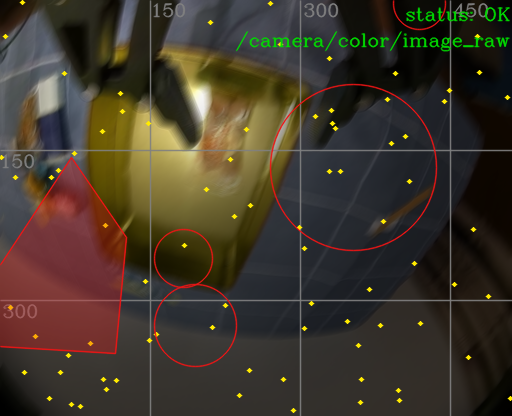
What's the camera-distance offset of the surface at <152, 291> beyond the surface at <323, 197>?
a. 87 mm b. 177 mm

a

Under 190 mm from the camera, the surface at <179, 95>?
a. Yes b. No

a

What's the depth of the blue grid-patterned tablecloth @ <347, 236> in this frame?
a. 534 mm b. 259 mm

b

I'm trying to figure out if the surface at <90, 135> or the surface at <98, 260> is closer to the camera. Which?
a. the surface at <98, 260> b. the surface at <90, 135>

b

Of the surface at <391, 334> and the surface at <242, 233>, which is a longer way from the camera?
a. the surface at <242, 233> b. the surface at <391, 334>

b

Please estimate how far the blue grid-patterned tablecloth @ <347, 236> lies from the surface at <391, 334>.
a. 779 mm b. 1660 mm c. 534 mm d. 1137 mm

c

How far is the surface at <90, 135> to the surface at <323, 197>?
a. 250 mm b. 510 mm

a

